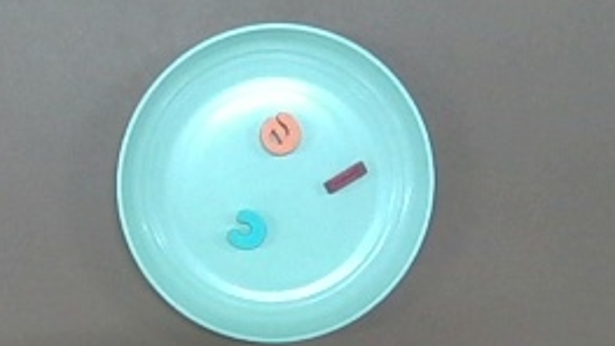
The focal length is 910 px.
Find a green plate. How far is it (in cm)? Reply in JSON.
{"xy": [265, 255], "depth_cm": 58.8}
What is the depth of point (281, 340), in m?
0.58
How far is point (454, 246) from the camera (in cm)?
59.9
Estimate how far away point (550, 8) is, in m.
0.58
